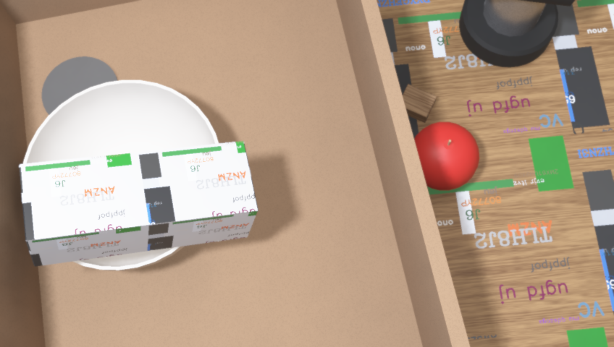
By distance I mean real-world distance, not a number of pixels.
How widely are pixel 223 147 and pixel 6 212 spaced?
9.10 inches

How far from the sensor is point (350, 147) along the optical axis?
0.86m

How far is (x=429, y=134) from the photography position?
31.54 inches

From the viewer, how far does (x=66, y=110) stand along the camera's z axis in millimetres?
810

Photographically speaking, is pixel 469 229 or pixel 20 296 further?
pixel 469 229

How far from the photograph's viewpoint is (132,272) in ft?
2.69

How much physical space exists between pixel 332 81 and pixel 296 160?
102 millimetres

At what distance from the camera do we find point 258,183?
84.9 cm

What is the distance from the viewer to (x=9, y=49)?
88.1 cm

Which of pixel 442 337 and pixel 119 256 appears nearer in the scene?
pixel 442 337

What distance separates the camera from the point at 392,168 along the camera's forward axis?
0.75 meters

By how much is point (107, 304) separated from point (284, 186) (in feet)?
0.72

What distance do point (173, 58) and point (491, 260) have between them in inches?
16.44

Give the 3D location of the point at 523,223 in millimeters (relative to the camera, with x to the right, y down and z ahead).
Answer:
(227, 53, 829)

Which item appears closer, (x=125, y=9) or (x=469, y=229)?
(x=469, y=229)

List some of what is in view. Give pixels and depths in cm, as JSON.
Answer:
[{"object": "block", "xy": [418, 103], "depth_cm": 86.0}]

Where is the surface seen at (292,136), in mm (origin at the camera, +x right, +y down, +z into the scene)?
(-16, -40, 866)

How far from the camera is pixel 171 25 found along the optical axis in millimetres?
917
